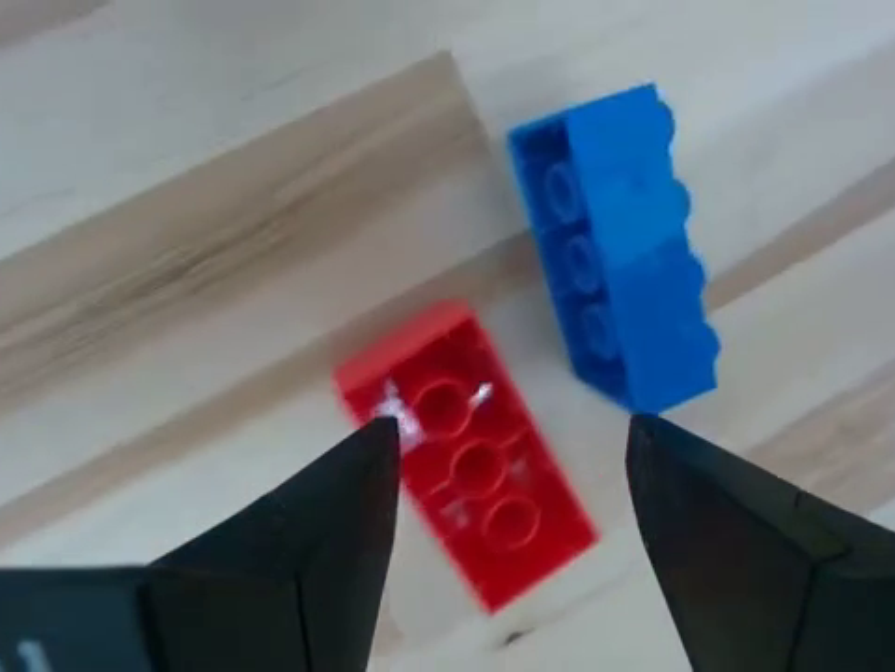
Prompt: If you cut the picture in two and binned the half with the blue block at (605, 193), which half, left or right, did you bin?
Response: right

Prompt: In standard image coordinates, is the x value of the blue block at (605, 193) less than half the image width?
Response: no

